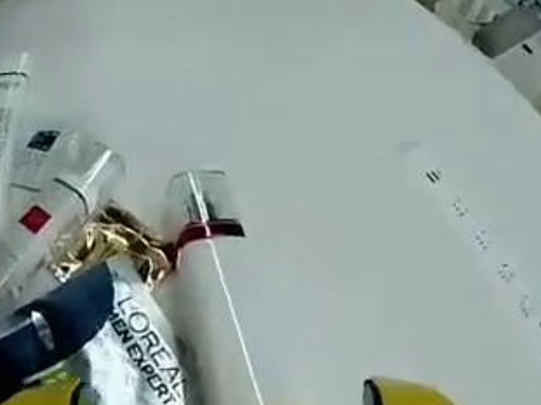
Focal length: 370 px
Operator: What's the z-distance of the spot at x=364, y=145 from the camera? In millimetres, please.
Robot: 342 millimetres.
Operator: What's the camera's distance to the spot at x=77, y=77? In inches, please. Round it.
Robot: 11 inches.
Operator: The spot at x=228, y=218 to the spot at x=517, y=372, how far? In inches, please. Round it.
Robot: 11 inches.
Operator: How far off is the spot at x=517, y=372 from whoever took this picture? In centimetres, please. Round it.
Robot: 24 centimetres.
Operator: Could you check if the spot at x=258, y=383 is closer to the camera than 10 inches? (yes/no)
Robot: Yes.
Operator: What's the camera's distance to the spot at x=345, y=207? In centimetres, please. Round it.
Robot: 29 centimetres.
